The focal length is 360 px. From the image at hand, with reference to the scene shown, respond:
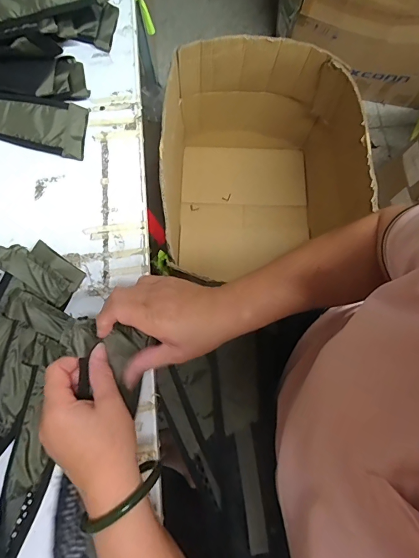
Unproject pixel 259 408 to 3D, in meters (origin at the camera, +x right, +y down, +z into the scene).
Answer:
(0.061, 0.150, 0.473)

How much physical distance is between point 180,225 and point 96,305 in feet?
2.457

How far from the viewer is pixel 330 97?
2.870ft

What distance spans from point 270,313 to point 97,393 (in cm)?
17.7

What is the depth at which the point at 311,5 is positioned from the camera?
2.997 ft

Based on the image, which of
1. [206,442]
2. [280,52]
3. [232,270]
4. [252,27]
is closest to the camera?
[206,442]

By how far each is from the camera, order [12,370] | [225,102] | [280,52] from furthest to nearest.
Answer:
[225,102] → [280,52] → [12,370]

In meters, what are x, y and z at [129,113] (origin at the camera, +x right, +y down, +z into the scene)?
(-0.119, -0.248, 0.507)

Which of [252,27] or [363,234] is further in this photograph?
[252,27]

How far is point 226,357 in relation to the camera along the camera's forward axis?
1.577ft

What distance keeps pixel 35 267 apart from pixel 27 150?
176 mm

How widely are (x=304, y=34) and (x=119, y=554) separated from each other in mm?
1273

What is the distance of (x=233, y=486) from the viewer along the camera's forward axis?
47.3cm

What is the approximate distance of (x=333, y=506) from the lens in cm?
29.4

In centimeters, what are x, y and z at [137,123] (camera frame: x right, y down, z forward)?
(-10.7, -23.2, 50.7)

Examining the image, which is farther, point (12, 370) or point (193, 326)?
point (12, 370)

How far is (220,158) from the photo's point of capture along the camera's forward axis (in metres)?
1.202

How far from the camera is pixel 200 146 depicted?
48.50 inches

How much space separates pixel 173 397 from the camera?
52.2 cm

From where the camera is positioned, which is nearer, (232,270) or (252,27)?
(232,270)

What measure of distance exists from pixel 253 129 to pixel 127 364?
100.7cm

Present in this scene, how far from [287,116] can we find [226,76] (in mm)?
262

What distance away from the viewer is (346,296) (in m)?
0.399
